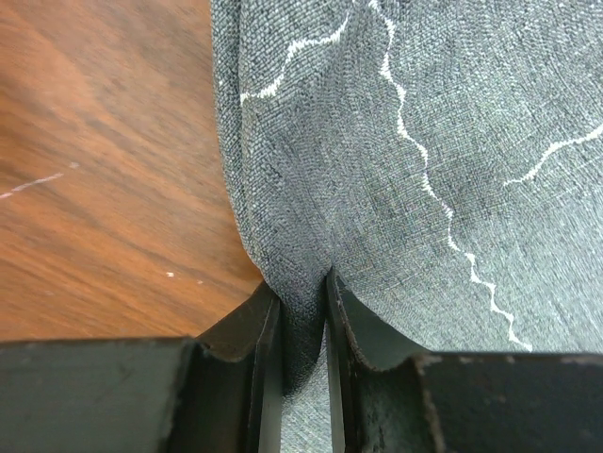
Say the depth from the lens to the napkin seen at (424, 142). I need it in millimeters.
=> about 125 millimeters
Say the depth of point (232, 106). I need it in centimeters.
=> about 11.3 centimeters
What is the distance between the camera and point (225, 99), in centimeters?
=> about 11.3 centimeters
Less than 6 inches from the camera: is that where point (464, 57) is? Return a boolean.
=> true
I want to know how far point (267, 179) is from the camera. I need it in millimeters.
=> about 111 millimeters
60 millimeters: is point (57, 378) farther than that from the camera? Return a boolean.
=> false
